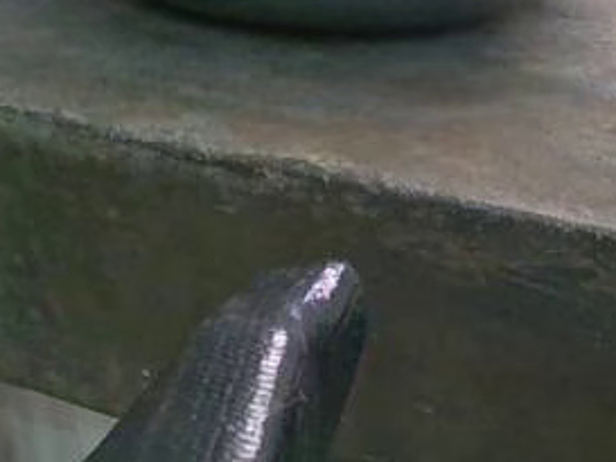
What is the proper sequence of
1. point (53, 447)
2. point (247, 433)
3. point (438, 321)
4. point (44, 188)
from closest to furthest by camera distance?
point (247, 433)
point (438, 321)
point (44, 188)
point (53, 447)

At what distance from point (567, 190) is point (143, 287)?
0.090 metres

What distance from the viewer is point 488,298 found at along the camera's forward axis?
16.2 cm

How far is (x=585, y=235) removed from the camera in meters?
0.149

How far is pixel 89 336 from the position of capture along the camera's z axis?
0.211 meters

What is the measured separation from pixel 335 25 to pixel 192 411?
6.42 inches

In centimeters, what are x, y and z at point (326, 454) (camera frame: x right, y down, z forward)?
(0.2, 2.1, 8.8)

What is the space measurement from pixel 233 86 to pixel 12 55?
0.050 metres

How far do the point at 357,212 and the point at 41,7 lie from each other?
0.378ft

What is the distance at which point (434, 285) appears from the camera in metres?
0.166

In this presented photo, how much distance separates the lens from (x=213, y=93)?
0.635 feet

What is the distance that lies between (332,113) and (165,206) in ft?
0.121

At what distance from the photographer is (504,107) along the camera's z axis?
19.0cm

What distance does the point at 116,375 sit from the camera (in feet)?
0.707

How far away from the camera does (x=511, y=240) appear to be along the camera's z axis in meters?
0.155

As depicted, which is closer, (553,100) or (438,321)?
(438,321)

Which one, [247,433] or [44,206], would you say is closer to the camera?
[247,433]

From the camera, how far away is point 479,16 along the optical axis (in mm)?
226

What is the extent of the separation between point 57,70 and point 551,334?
117mm

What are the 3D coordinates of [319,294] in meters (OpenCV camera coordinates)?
(0.001, 0.006, 0.091)

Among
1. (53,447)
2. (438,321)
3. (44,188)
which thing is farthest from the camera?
(53,447)

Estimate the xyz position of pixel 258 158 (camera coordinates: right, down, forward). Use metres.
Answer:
(-0.008, -0.013, 0.171)
